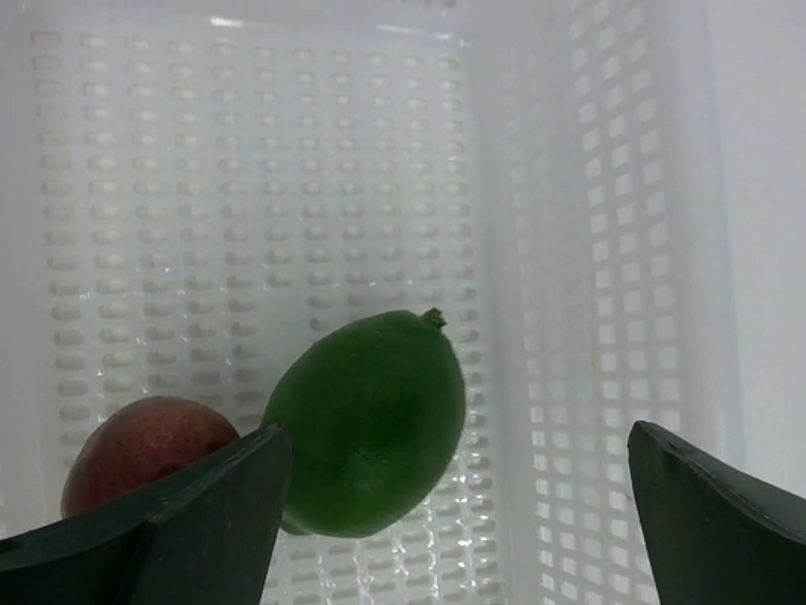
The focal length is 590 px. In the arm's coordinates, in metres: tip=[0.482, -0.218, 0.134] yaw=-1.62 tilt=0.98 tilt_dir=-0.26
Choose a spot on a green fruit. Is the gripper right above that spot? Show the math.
Green fruit: at (368, 424)
Spot straight below the gripper: (420, 433)
Gap right in the picture ≈ -0.017 m
Gap up in the picture ≈ 0.003 m
Picture right, in the arm's axes = (cos(yaw), sin(yaw)) = (cos(-1.62), sin(-1.62)) = (-0.049, -0.999)
Picture up, in the arm's axes = (-sin(yaw), cos(yaw)) = (0.999, -0.049)
Move = gap right × picture right + gap up × picture up = -0.017 × (-0.049, -0.999) + 0.003 × (0.999, -0.049) = (0.004, 0.017) m
Target = tip + move = (0.482, -0.218) + (0.004, 0.017) = (0.486, -0.201) m
Length of the move = √(0.004² + 0.017²) = 0.017 m
Lined up (within 0.02 m)? 0.017 < 0.02, so yes
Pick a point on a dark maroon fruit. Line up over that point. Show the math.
Dark maroon fruit: at (144, 456)
Spot straight below the gripper: (420, 433)
Gap right in the picture ≈ -0.084 m
Gap up in the picture ≈ -0.006 m
Picture right, in the arm's axes = (cos(yaw), sin(yaw)) = (cos(-1.62), sin(-1.62)) = (-0.049, -0.999)
Picture up, in the arm's axes = (-sin(yaw), cos(yaw)) = (0.999, -0.049)
Move = gap right × picture right + gap up × picture up = -0.084 × (-0.049, -0.999) + (-0.006) × (0.999, -0.049) = (-0.002, 0.084) m
Target = tip + move = (0.482, -0.218) + (-0.002, 0.084) = (0.480, -0.134) m
Length of the move = √((-0.002)² + 0.084²) = 0.084 m
Lined up already (within 0.02 m)? 0.084 ≥ 0.02, so no
